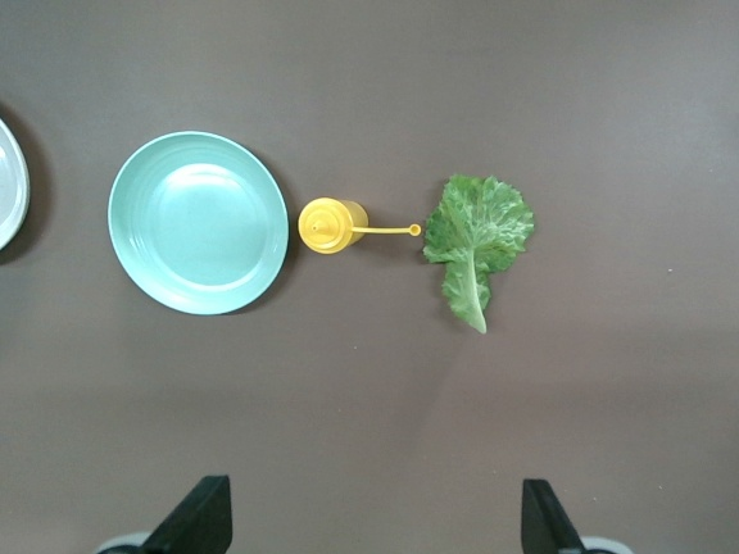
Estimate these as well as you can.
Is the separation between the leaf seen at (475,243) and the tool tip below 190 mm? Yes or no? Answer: No.
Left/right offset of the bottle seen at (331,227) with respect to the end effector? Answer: 56 mm left.
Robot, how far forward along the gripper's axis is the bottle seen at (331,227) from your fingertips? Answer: ~269 mm.
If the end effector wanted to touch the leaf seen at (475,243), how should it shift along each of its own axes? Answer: 82 mm right; 88 mm up; 397 mm forward.
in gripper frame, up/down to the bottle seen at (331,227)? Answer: 99 mm up.
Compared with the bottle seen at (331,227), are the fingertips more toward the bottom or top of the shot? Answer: Bottom.
